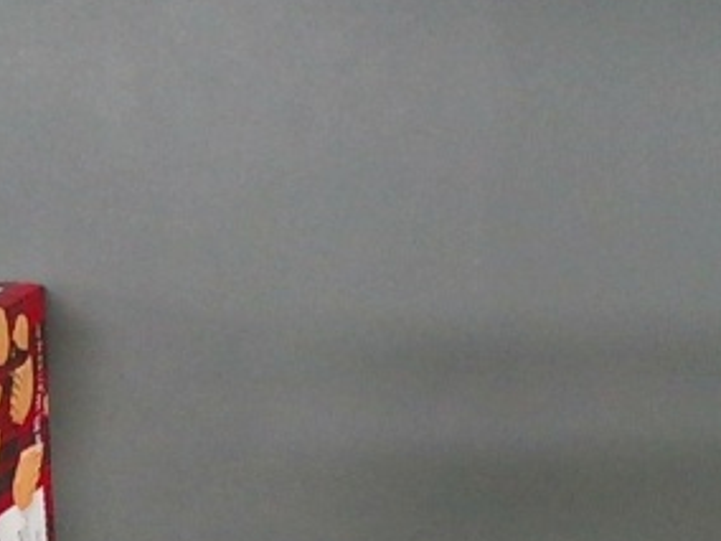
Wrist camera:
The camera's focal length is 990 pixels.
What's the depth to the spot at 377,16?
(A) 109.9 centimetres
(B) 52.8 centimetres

B

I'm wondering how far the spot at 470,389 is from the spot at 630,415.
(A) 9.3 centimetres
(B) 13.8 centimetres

A

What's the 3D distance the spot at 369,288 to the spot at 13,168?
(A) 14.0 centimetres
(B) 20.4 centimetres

B

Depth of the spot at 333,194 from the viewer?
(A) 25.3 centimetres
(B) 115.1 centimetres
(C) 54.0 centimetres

C

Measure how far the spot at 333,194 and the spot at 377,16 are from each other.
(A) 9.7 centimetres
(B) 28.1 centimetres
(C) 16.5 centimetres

A

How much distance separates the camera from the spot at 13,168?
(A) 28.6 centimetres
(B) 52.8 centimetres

B

